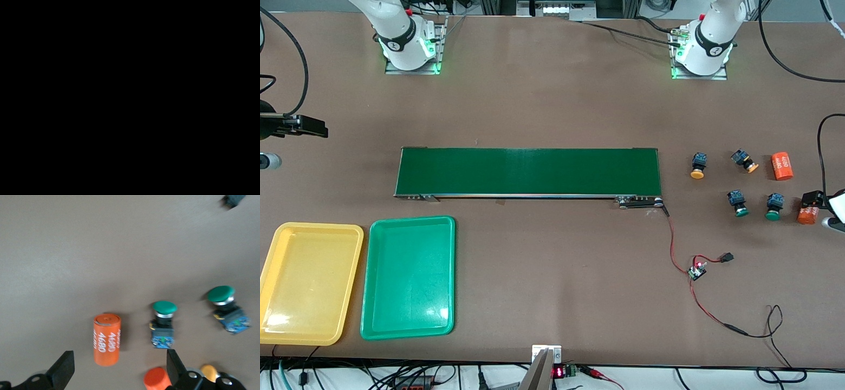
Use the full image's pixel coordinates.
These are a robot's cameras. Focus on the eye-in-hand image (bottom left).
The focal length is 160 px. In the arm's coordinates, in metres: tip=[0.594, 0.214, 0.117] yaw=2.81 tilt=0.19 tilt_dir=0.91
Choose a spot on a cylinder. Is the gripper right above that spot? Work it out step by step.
Cylinder: pixel (107, 339)
Going straight down, the gripper lands at: (129, 310)
Gap right in the image ≈ -0.033 m
Gap up in the image ≈ -0.035 m
Image right, in the arm's axes = (cos(yaw), sin(yaw)) = (cos(2.81), sin(2.81)) = (-0.946, 0.326)
Image up, in the arm's axes = (-sin(yaw), cos(yaw)) = (-0.326, -0.946)
Move = gap right × image right + gap up × image up = -0.033 × (-0.946, 0.326) + (-0.035) × (-0.326, -0.946) = (0.043, 0.022) m
Goal = tip + move = (0.594, 0.214) + (0.043, 0.022) = (0.637, 0.236) m
Distance to move = √(0.043² + 0.022²) = 0.048 m
Lined up (within 0.02 m)? 0.048 ≥ 0.02, so no
